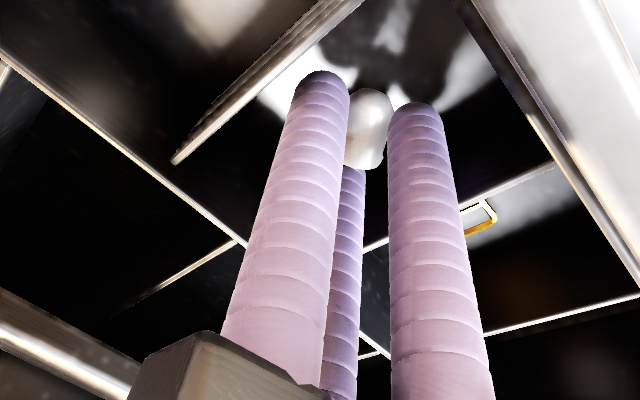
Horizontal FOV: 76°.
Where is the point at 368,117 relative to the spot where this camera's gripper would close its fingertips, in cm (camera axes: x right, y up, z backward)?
(0.1, -0.2, 1.6)

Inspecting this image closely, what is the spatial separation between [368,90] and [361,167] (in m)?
0.02

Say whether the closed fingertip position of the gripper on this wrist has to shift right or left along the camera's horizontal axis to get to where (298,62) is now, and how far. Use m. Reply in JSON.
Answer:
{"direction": "left", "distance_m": 0.020}

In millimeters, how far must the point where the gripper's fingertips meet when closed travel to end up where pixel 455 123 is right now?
34

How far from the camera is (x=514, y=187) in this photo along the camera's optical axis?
15.5 centimetres

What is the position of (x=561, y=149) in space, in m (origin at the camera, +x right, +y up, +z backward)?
(0.053, 0.011, -0.090)

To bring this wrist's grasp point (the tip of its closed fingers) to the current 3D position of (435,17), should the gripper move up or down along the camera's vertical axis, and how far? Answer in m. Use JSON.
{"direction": "up", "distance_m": 0.027}

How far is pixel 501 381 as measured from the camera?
0.678ft

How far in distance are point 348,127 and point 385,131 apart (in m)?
0.01

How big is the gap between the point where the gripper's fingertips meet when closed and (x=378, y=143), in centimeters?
1.4

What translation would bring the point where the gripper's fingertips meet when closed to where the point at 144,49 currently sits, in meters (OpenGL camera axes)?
(-0.073, 0.025, -0.002)

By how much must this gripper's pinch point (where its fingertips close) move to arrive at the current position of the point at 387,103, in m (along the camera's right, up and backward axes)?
(0.007, 0.003, 0.015)

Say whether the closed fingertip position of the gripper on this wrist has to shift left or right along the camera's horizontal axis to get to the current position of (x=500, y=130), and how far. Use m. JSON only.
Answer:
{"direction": "right", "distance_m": 0.042}

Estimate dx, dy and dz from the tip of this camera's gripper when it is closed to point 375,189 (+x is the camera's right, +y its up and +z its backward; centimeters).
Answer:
(0.8, -2.2, -1.8)

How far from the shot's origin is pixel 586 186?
9.5 centimetres

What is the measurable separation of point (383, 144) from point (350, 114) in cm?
1.5

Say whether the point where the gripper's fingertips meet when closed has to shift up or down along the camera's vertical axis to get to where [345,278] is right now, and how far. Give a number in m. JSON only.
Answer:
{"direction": "down", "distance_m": 0.046}

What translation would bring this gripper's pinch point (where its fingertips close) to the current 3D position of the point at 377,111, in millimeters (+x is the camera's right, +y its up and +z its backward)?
(4, 0, 16)

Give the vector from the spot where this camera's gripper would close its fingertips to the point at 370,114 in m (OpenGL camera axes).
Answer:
(0.001, -0.001, 0.017)

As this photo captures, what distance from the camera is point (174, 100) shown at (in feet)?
0.46
